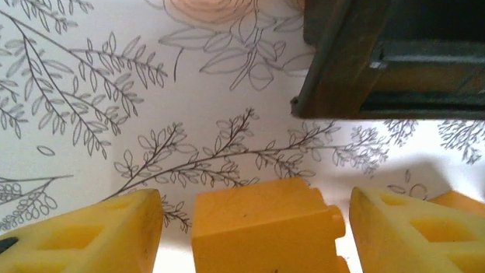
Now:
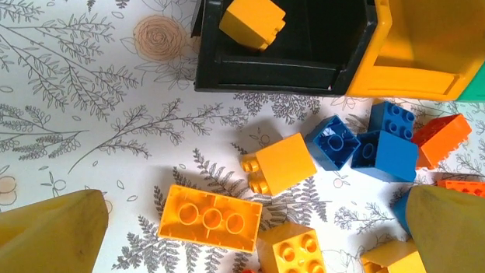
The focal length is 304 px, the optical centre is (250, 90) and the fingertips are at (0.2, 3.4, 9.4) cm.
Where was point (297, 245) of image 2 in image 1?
out of view
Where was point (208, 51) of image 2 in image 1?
[363, 36]
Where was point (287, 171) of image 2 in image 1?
out of view
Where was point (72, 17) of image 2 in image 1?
out of view
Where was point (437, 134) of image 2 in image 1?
out of view
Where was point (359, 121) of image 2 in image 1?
out of view
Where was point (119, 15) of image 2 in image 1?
out of view
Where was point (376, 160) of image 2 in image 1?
out of view
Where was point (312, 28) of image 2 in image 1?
out of view
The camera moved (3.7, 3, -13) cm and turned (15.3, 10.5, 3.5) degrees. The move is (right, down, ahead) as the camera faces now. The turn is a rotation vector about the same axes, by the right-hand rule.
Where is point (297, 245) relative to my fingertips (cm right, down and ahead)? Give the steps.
Match in image 1: out of view, so can't triangulate
Depth ≈ 19.2 cm
Right of the camera = (x - centre x) * depth / focal length = (297 - 250) * 19.2 / 304 = 3.0 cm
Down from the camera = (y - centre y) * depth / focal length = (245 - 90) * 19.2 / 304 = 9.8 cm
Offset = (right, down, depth) - fingertips = (3.0, 9.8, 19.2) - (0.2, 3.4, 9.4) = (2.8, 6.4, 9.8) cm
Is that point where the fingertips would close? no
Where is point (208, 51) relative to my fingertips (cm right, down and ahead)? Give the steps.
Match in image 1: (363, 36)
Lens distortion: small
Corrected for the turn = (363, 36) rotated by (-15.3, -10.5, -3.5) degrees = (301, 114)
Shift in x = 301 - 208 = 93 px
Pixels from centre = 301 - 250 = 51 px
Depth = (focal length * move right - pixels from centre * move ahead) / shift = (304 * 3.7 - 51 * (-13)) / 93 = (1124.8 - (-663)) / 93 = 1787.8 / 93 = 19.2 cm
Right of the camera = (x - centre x) * depth / focal length = (208 - 250) * 19.2 / 304 = -2.7 cm
Down from the camera = (y - centre y) * depth / focal length = (51 - 90) * 19.2 / 304 = -2.5 cm
Offset = (right, down, depth) - fingertips = (-2.7, -2.5, 19.2) - (0.2, 3.4, 9.4) = (-2.9, -5.9, 9.8) cm
Is that point where the fingertips would close? no
